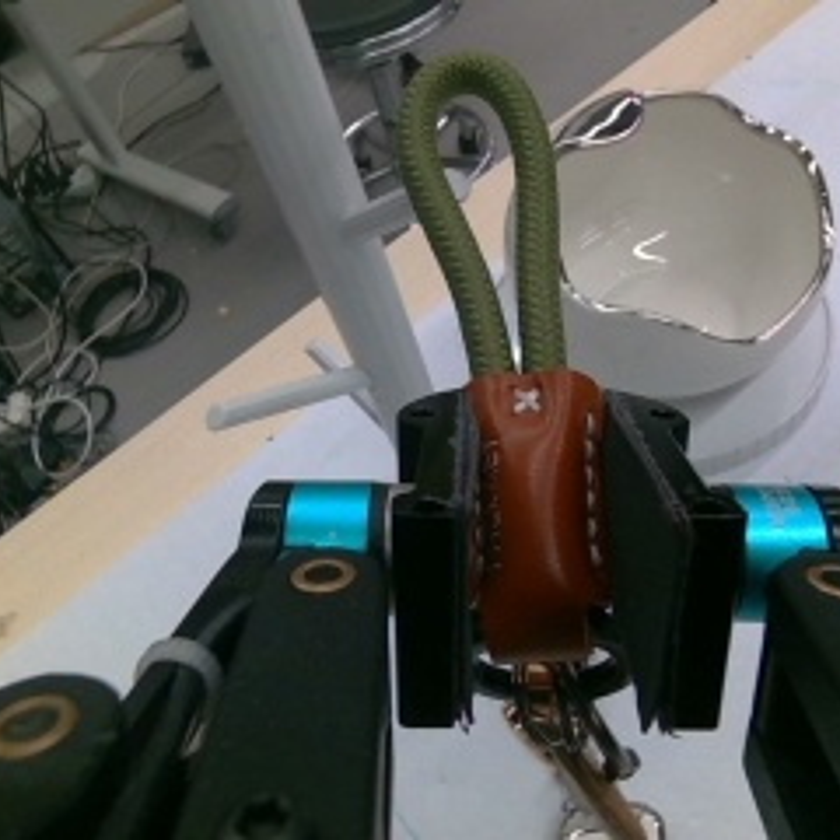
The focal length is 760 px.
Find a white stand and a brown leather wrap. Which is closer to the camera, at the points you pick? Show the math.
White stand: pixel (110, 159), depth ~ 166.2 cm
Brown leather wrap: pixel (540, 586), depth ~ 9.0 cm
Comparison: 9.0 < 166.2
Closer to the camera: brown leather wrap
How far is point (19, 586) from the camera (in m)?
0.393
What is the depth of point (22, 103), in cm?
199.7
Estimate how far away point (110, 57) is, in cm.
213.7
